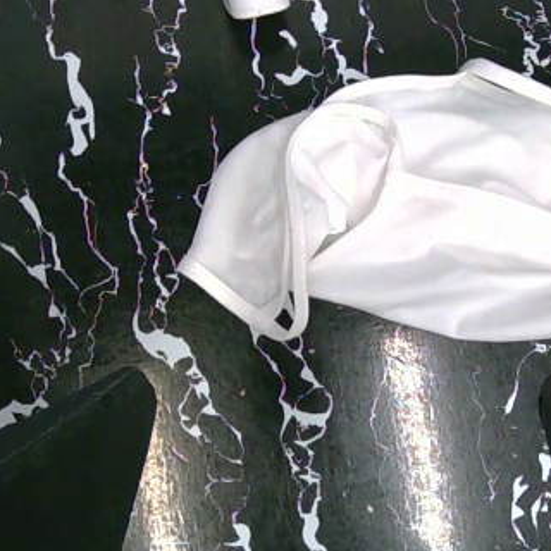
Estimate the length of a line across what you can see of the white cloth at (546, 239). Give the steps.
Actual size ≈ 12.3 cm
Edges: (540, 85), (550, 337)
Size in pixels = √((550 - 540)² + (337 - 85)²) = 252 px
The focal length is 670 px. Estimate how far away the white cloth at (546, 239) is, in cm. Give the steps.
Distance from the camera = focal length · actual size / size in pixels = 670 · 12.3 / 252 = 32.7 cm
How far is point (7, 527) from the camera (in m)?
0.090
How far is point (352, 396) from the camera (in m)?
0.337
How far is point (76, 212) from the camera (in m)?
0.327
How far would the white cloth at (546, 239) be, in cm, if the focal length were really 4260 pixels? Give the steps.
Distance from the camera = focal length · actual size / size in pixels = 4260 · 12.3 / 252 = 207.9 cm
